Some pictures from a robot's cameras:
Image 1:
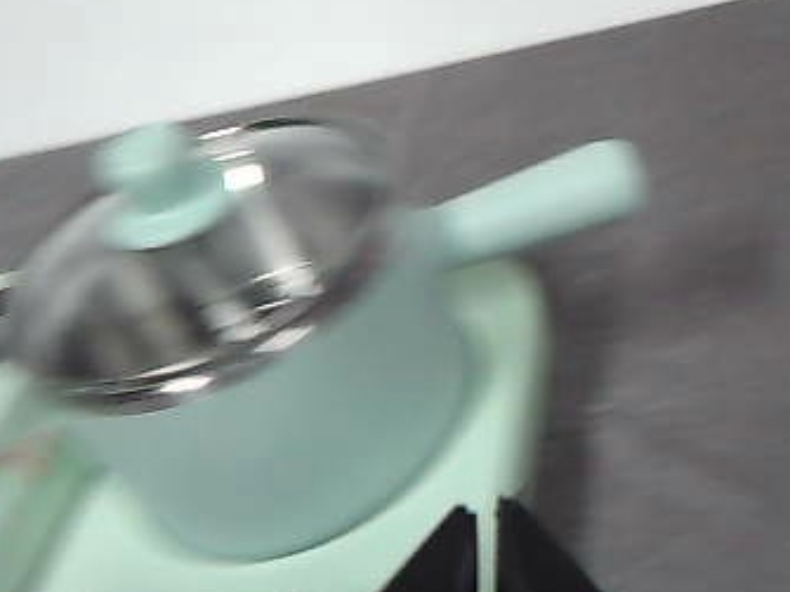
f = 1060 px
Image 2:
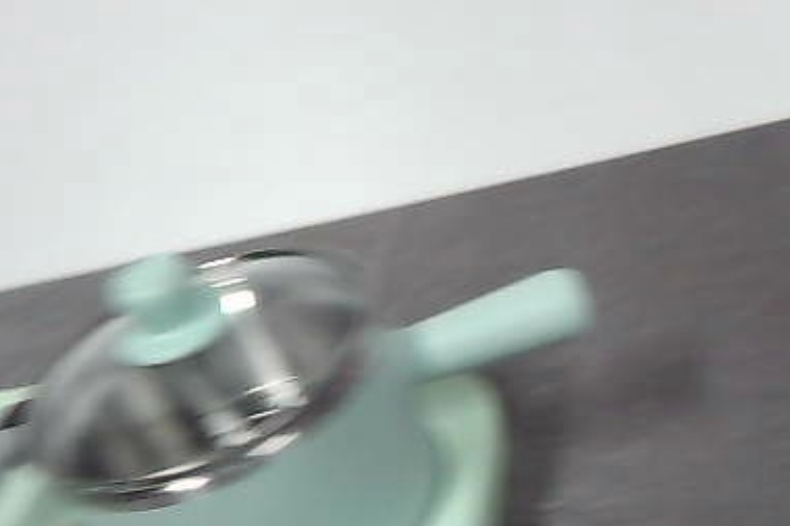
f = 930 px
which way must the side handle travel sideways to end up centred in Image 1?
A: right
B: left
B
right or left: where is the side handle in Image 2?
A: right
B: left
A
